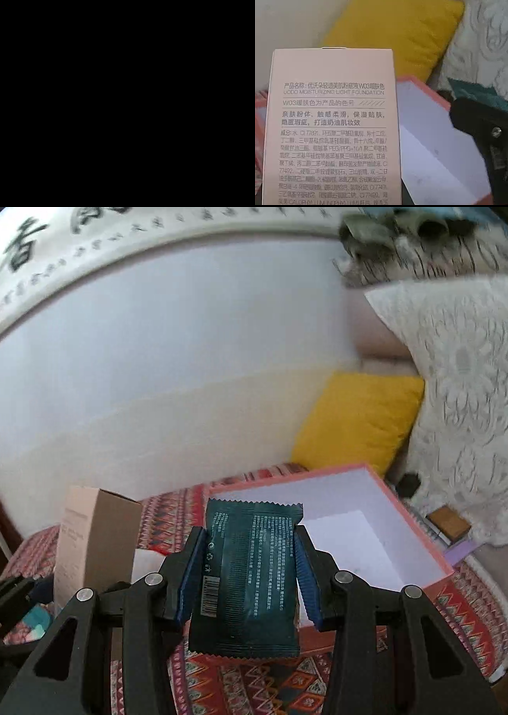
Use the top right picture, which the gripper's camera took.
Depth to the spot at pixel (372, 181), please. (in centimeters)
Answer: I'd say 8.5 centimeters.
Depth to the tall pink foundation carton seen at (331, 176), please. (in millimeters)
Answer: Approximately 82 millimeters.
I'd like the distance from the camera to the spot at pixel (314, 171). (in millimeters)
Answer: Looks like 81 millimeters.
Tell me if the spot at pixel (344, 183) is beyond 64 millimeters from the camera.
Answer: Yes.
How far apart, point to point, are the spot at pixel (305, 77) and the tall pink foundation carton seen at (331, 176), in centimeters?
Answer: Estimated: 4.5 centimeters.
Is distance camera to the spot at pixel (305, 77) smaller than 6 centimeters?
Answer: No.
